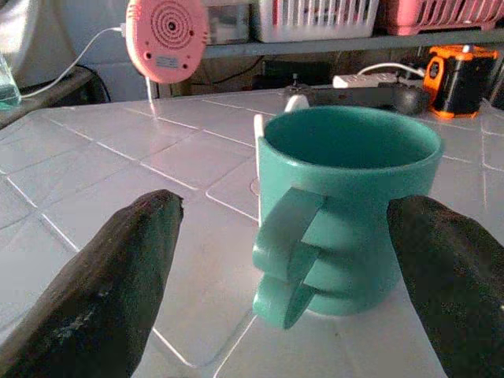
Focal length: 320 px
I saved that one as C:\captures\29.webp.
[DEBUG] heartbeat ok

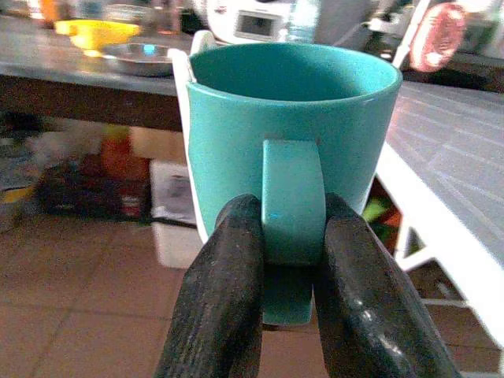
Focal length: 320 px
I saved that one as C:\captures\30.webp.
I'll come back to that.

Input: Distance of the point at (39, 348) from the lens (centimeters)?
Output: 84.2 cm.
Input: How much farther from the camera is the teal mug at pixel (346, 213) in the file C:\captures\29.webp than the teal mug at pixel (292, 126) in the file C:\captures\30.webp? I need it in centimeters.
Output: 4.0 cm.
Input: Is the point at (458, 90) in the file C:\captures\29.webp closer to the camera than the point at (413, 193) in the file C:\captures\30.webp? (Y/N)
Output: N.
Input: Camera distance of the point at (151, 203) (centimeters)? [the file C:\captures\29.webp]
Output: 8.3 cm.
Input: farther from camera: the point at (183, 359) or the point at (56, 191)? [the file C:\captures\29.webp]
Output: The point at (56, 191).
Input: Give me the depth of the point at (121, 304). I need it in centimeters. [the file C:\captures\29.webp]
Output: 6.2 cm.
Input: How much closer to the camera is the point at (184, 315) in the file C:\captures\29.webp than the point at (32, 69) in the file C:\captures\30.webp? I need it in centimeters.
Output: 36.3 cm.
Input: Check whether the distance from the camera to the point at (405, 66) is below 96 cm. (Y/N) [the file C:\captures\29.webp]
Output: Y.
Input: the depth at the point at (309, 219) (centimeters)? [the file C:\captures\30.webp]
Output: 7.2 cm.
